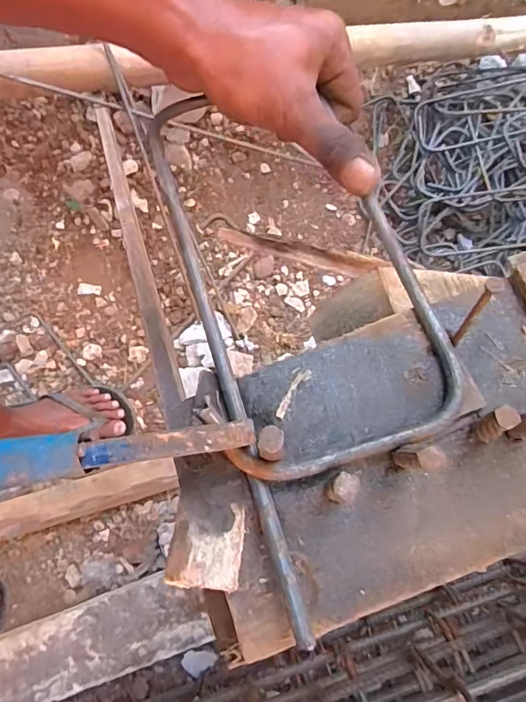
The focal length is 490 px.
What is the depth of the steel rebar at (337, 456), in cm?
25.8
